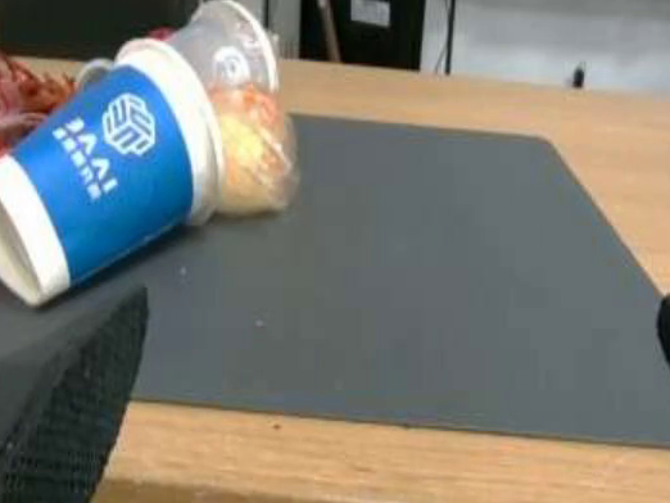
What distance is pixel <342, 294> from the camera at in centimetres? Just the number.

32.6

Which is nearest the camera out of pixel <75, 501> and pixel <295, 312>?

pixel <75, 501>

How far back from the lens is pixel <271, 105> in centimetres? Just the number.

39.8

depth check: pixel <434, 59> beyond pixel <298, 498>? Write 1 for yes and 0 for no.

1

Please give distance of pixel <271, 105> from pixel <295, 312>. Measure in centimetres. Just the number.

12.9

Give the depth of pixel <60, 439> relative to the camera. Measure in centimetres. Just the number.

8.8

